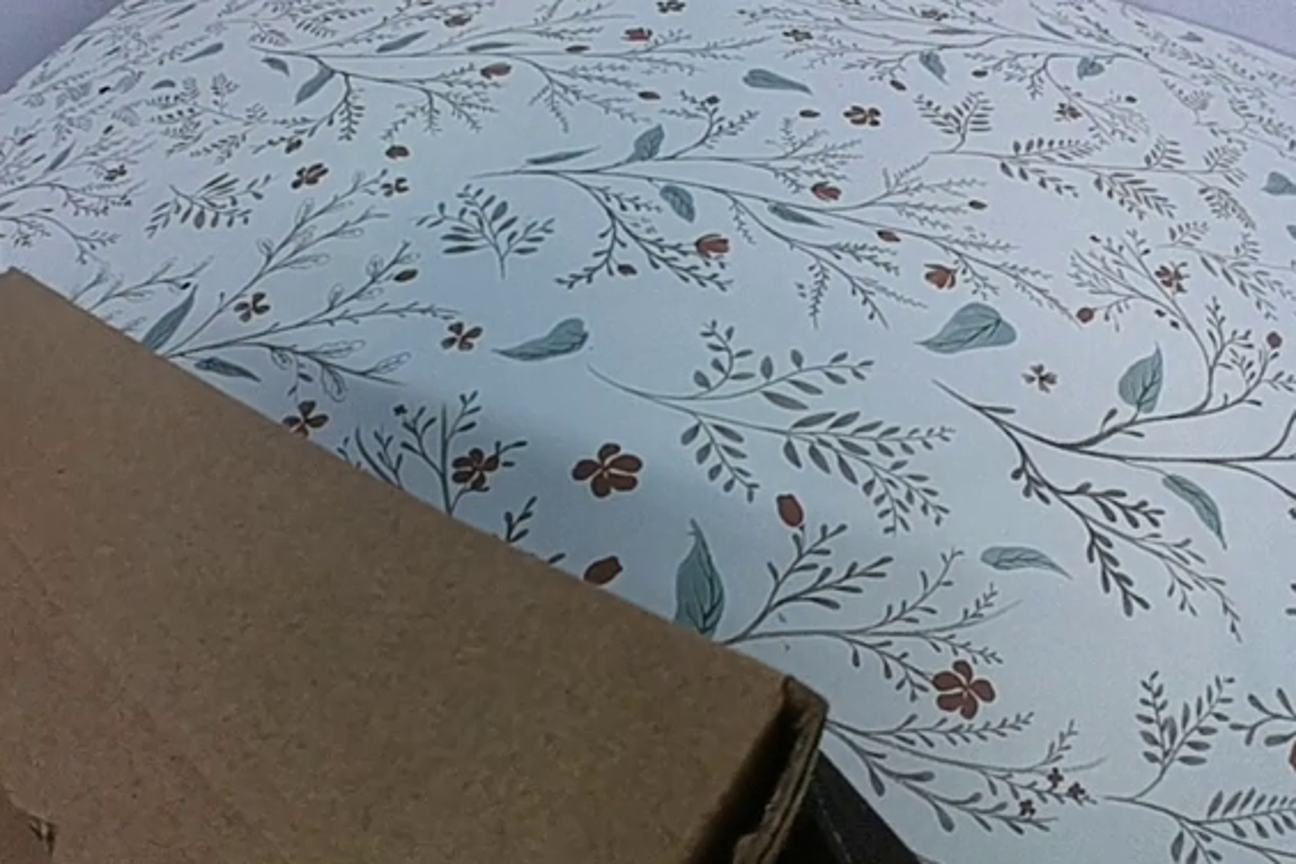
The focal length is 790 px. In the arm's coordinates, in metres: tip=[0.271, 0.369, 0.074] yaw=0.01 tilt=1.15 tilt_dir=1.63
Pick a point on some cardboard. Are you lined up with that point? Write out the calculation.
Cardboard: pixel (479, 704)
Spot straight below the gripper: (595, 780)
Error right in the image ≈ -0.008 m
Error up in the image ≈ 0.001 m
Image right, in the arm's axes = (cos(yaw), sin(yaw)) = (cos(0.01), sin(0.01)) = (1.000, 0.010)
Image up, in the arm's axes = (-sin(yaw), cos(yaw)) = (-0.010, 1.000)
Move = error right × image right + error up × image up = -0.008 × (1.000, 0.010) + 0.001 × (-0.010, 1.000) = (-0.008, 0.001) m
New position = tip + move = (0.271, 0.369) + (-0.008, 0.001) = (0.263, 0.370) m
Distance to move = √((-0.008)² + 0.001²) = 0.008 m
Lined up (within 0.02 m)? 0.008 < 0.02, so yes
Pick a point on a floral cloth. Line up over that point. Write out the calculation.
Floral cloth: pixel (842, 299)
Spot straight below the gripper: (595, 780)
Error right in the image ≈ 0.074 m
Error up in the image ≈ 0.151 m
Image right, in the arm's axes = (cos(yaw), sin(yaw)) = (cos(0.01), sin(0.01)) = (1.000, 0.010)
Image up, in the arm's axes = (-sin(yaw), cos(yaw)) = (-0.010, 1.000)
Move = error right × image right + error up × image up = 0.074 × (1.000, 0.010) + 0.151 × (-0.010, 1.000) = (0.072, 0.152) m
New position = tip + move = (0.271, 0.369) + (0.072, 0.152) = (0.343, 0.521) m
Distance to move = √(0.072² + 0.152²) = 0.168 m
Lined up to begin with (within 0.02 m)? 0.168 ≥ 0.02, so no
